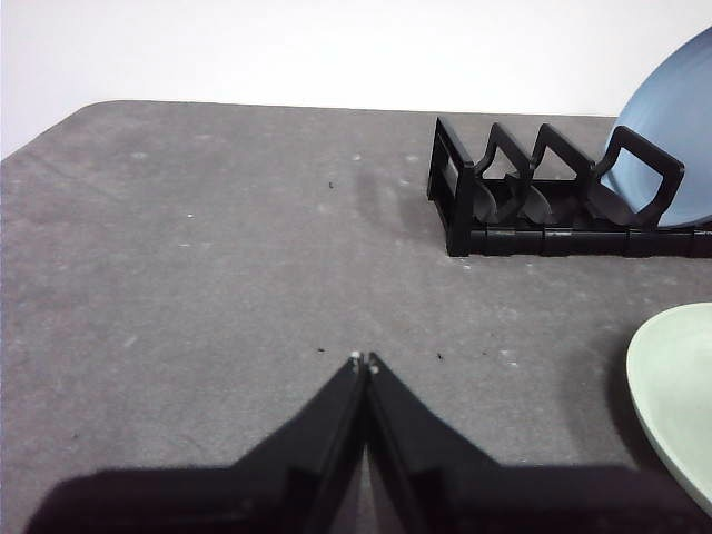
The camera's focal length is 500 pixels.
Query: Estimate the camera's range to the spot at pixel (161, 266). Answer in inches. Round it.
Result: I'd say 15 in.
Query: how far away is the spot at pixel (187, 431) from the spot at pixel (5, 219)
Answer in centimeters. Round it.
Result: 29 cm
